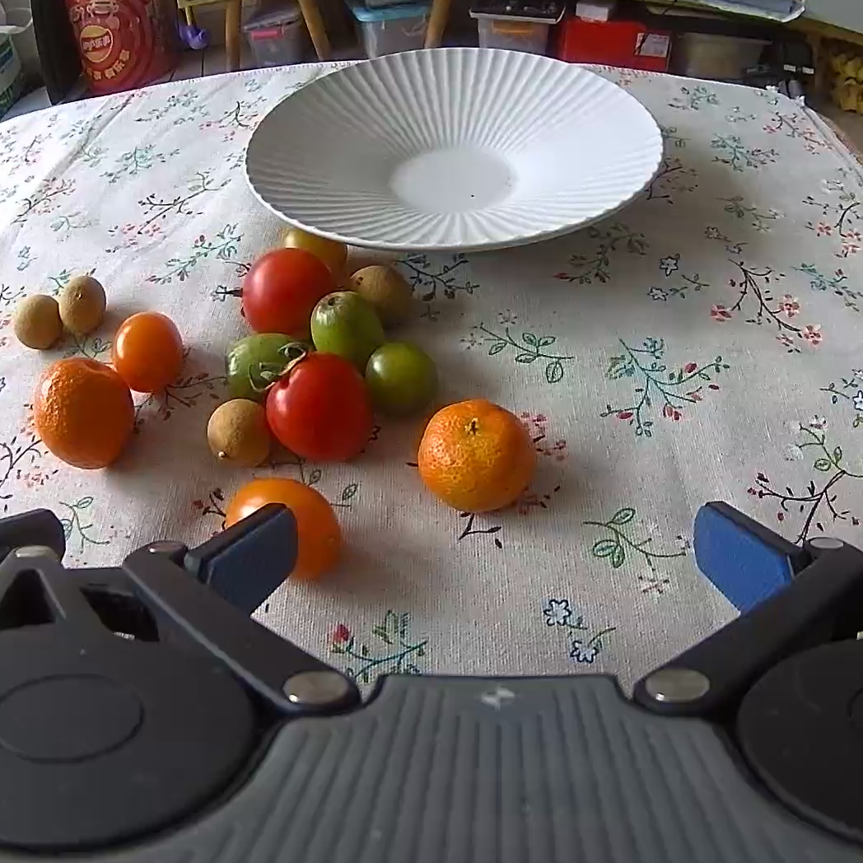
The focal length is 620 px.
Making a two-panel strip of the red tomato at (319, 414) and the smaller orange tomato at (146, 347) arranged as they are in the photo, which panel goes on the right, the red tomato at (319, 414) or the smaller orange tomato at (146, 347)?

the red tomato

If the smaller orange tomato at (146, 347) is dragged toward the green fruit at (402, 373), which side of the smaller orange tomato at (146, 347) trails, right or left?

left

